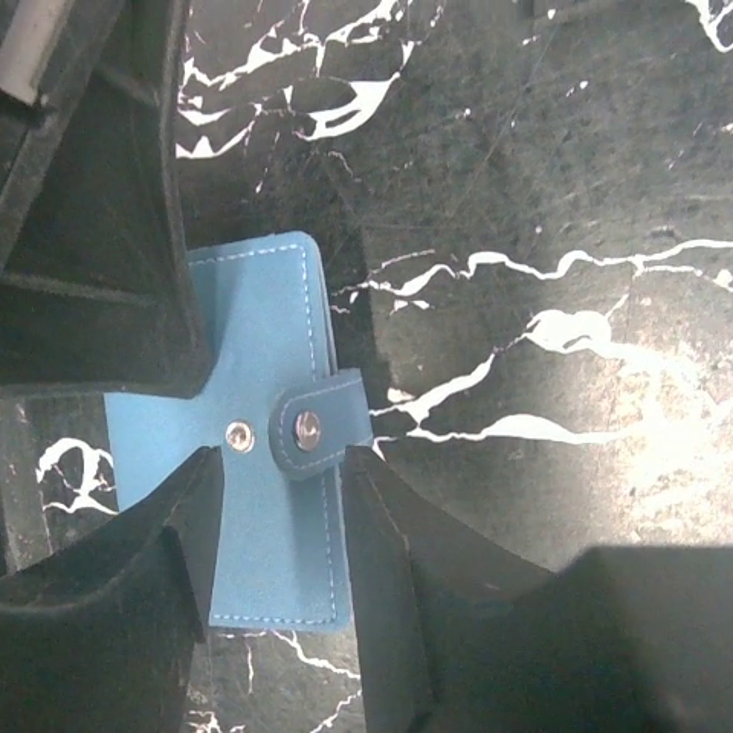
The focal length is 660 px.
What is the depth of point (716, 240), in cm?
16.4
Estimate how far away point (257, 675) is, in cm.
21.6
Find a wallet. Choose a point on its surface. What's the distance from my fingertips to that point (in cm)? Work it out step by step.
Where the fingertips would meet: pixel (254, 452), depth ≈ 14.9 cm
Wallet: pixel (277, 408), depth ≈ 16.1 cm
Ahead = object depth − fingertip depth = 16.1 − 14.9 = 1.2 cm
Right of the fingertips ≈ 0.5 cm
Down from the fingertips ≈ -0.9 cm
Straight-line distance = √(ahead² + right² + down²) = √(1.2² + 0.5² + (-0.9)²) = 1.6 cm
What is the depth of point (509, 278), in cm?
18.1
